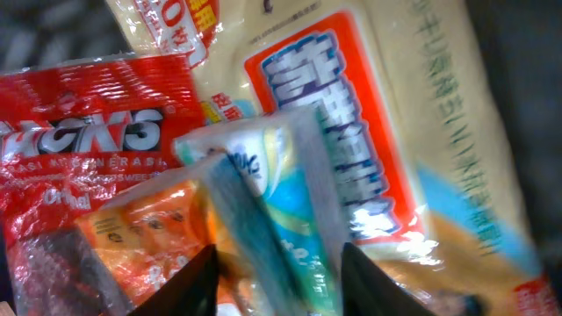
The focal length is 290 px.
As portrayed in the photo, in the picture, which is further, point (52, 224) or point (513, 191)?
point (52, 224)

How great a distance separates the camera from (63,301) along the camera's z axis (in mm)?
136

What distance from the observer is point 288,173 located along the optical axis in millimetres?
88

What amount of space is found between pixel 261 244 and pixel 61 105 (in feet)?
0.363

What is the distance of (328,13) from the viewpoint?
0.319 ft

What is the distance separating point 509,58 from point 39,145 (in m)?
0.218

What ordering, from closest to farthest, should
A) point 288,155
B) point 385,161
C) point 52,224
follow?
1. point 288,155
2. point 385,161
3. point 52,224

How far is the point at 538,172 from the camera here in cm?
14.0

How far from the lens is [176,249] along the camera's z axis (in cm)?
8.9

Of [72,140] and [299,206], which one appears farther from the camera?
[72,140]

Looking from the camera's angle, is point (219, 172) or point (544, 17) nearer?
point (219, 172)

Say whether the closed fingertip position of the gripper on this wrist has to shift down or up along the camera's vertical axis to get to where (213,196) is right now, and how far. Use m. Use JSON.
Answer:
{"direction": "up", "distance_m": 0.023}

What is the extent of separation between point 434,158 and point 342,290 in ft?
0.190

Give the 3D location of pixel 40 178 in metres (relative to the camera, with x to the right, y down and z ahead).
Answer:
(-0.109, 0.009, 0.127)

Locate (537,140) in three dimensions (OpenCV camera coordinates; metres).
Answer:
(0.124, -0.009, 0.137)

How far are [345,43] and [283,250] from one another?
0.074m

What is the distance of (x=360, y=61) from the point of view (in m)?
0.099

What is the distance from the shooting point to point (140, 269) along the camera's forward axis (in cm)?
9.4

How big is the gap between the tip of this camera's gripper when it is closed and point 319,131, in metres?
0.048

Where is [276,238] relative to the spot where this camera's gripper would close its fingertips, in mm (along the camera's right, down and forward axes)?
(-1, -7, 0)

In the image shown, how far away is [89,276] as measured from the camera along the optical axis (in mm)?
133

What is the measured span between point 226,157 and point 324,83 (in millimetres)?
45

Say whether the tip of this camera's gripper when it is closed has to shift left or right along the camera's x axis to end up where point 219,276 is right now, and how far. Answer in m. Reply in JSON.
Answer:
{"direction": "left", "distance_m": 0.019}

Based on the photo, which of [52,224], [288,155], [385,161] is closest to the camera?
[288,155]

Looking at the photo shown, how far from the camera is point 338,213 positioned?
0.110m

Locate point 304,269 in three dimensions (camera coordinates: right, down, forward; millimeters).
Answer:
(7, 37, 95)

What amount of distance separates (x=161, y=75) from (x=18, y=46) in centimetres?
8.3
